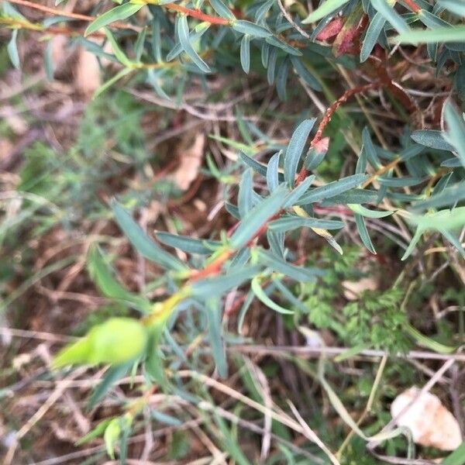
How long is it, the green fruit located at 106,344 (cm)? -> 2.1cm
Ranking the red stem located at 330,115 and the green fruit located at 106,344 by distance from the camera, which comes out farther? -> The red stem
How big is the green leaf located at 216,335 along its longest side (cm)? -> 2.0cm
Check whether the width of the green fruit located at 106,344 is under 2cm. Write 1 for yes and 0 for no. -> 1
